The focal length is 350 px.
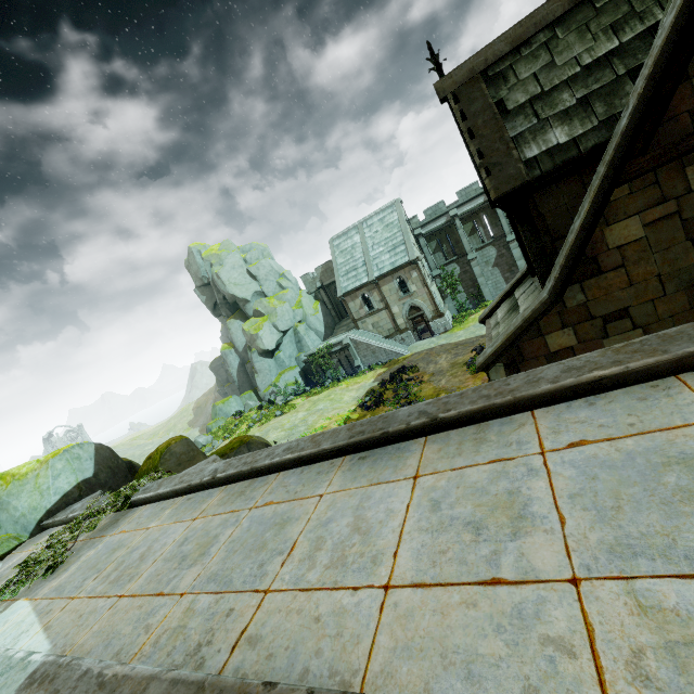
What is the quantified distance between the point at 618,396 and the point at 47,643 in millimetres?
7176

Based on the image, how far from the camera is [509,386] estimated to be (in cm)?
423

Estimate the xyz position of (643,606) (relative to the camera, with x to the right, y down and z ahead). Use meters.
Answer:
(1.57, 1.37, 1.83)

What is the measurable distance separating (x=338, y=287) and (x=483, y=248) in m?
14.6

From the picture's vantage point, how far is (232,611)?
3.26 m

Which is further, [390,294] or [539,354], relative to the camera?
[390,294]

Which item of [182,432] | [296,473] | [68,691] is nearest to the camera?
[68,691]

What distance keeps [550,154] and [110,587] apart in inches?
420

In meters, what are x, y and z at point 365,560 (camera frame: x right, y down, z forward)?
(0.17, 1.88, 3.06)

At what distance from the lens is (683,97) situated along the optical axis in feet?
19.0

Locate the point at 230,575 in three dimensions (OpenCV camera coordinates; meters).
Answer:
(-1.27, 2.49, 3.78)

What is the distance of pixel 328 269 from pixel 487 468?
3846 centimetres

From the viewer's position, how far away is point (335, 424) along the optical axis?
2222cm

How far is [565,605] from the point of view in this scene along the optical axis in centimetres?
201

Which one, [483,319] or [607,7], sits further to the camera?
[483,319]

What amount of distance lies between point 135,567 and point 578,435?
19.7 ft

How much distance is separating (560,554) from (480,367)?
619cm

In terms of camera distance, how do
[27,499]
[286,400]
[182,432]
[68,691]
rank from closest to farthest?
[68,691] < [27,499] < [286,400] < [182,432]

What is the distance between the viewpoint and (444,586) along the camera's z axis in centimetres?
248

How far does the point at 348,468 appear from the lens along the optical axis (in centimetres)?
473

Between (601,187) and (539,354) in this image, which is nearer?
(601,187)

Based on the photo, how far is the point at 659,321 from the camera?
6887mm

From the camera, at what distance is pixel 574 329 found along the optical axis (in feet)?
24.4
